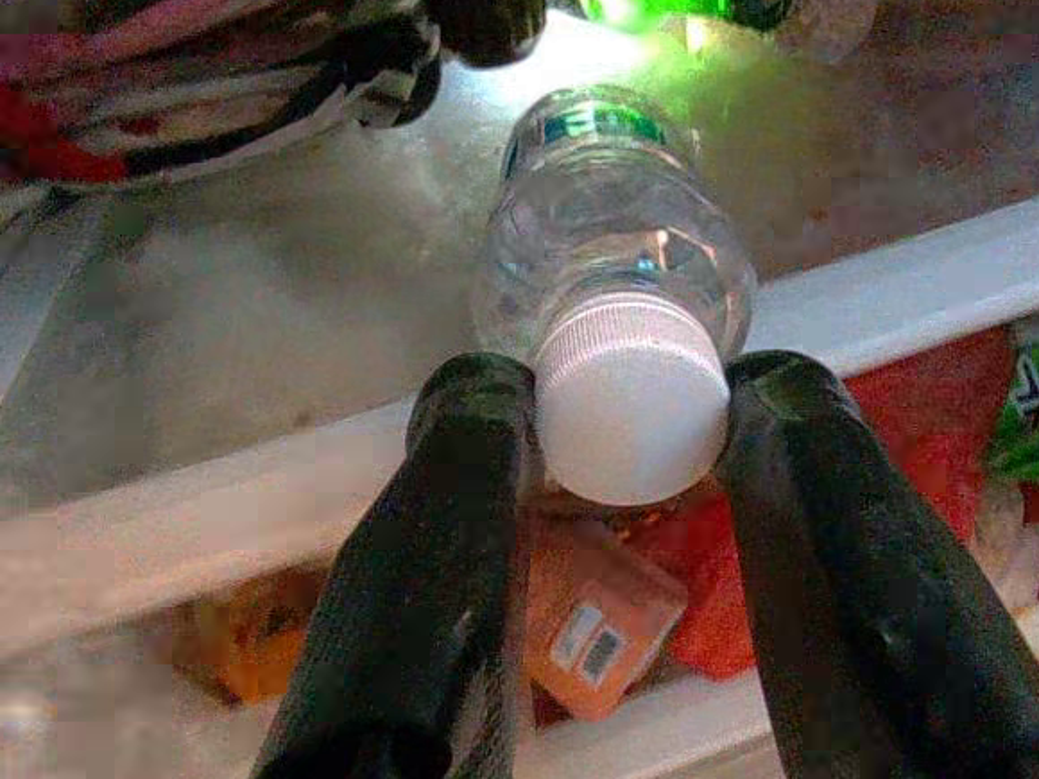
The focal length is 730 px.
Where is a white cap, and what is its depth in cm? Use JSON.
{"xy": [631, 376], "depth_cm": 9.1}
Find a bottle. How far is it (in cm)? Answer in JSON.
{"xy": [615, 287], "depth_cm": 10.5}
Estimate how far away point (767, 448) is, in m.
0.078
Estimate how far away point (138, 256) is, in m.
0.280
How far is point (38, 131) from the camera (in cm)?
28.4
